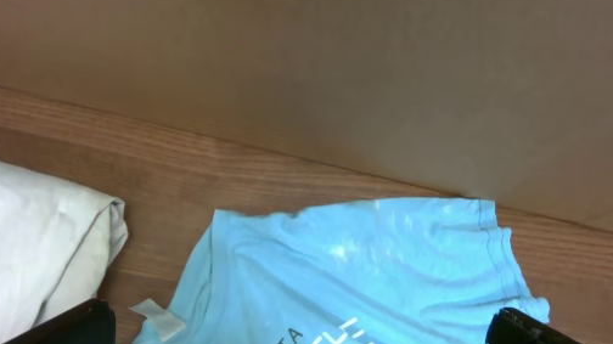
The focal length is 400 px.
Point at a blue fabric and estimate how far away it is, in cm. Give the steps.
Position in the image: (339, 298)
Endpoints: (174, 299), (534, 299)
Size in pixels = 534 − 174 = 360 px
Physical size ≈ 38.0 cm
Distance from the camera = focal length × physical size / size in pixels = 400 × 38.0 / 360 = 42.2 cm
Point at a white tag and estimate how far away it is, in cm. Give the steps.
Position in the image: (166, 322)
Endpoints: (143, 302), (175, 333)
Size in pixels = √((175 − 143)² + (333 − 302)²) = 45 px
Physical size ≈ 4.5 cm
Distance from the camera = focal length × physical size / size in pixels = 400 × 4.5 / 45 = 40.0 cm
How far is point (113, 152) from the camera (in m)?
0.436
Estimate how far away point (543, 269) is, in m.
0.445
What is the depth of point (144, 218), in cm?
41.4
